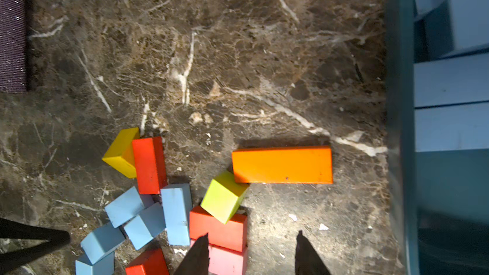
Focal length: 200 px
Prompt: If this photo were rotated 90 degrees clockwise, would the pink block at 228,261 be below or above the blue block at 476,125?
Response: above

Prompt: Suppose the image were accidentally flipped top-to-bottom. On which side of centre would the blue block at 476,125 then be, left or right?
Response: right

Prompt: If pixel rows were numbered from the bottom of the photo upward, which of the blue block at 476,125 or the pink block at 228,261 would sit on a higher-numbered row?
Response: the blue block

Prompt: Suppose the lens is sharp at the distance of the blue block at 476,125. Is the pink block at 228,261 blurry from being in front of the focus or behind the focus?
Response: behind the focus

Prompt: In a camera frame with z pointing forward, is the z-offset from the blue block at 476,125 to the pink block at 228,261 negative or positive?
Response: positive

